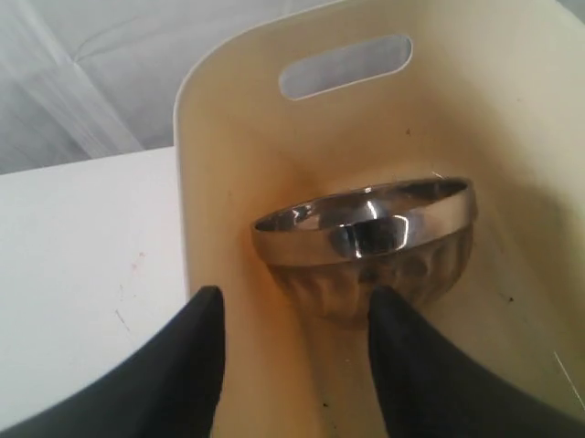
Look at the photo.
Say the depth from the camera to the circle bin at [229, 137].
Roughly 25.5 cm.
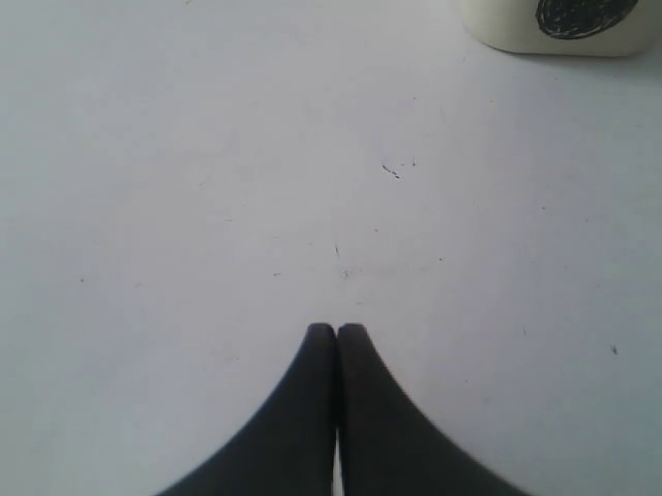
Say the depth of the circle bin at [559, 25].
Roughly 36.2 cm.
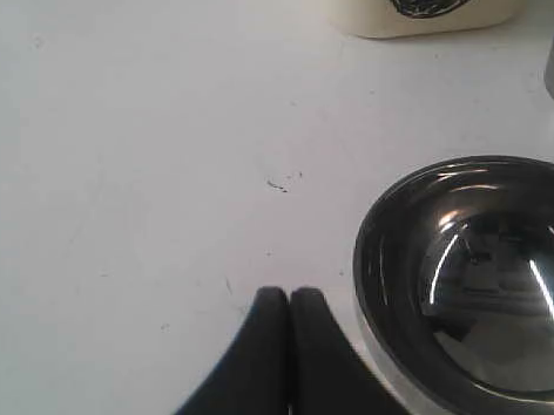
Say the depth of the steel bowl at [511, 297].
Roughly 24.5 cm.
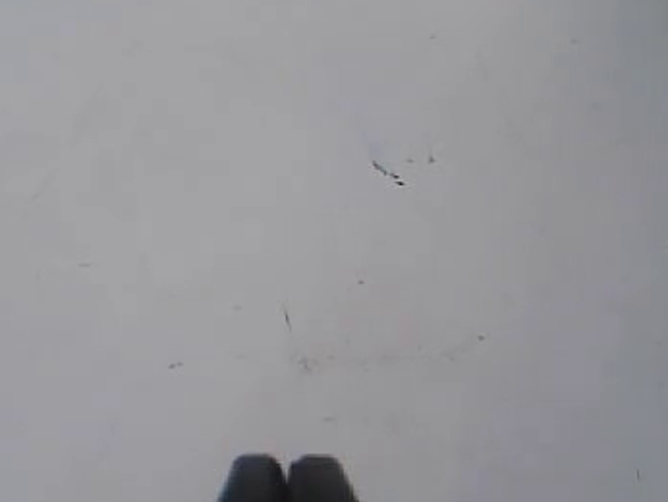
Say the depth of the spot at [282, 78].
Roughly 37.0 cm.
